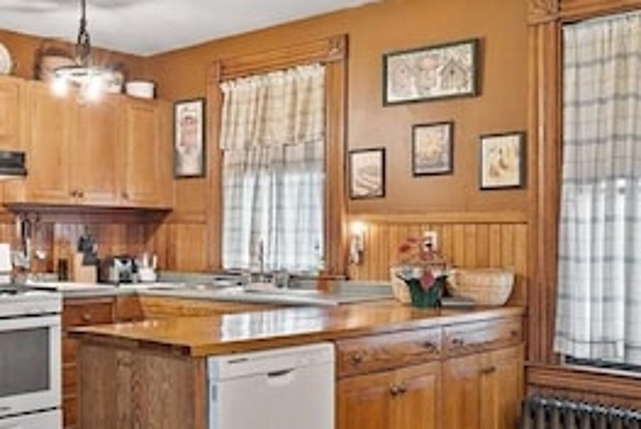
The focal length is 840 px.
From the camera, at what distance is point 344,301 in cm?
486

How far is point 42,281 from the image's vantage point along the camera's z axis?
5646 millimetres

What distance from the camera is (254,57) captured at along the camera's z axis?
5860 mm

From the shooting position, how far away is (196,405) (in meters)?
2.68

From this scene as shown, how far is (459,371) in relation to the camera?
13.4 ft

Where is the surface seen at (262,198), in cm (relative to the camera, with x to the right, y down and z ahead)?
(-42, -11, 586)

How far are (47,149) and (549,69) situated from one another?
3.12m

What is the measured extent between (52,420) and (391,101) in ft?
9.20

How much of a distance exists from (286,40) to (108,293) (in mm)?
2069

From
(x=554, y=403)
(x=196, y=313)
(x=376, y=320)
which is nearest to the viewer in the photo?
(x=376, y=320)

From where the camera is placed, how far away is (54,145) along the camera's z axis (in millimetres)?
5529

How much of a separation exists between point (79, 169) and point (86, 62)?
42.4 inches

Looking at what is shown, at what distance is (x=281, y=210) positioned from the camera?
5.76 metres

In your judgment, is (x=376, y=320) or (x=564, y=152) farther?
(x=564, y=152)

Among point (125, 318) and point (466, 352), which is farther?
point (125, 318)

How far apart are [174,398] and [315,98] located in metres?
3.19

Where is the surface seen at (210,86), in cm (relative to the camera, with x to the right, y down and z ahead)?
(-81, -94, 611)

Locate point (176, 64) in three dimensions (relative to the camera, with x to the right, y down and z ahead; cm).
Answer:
(-111, -115, 634)

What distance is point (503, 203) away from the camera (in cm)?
478

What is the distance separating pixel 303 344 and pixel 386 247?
2.23m

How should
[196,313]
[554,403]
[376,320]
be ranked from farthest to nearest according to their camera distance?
[196,313] > [554,403] > [376,320]

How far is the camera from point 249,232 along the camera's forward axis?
591 cm
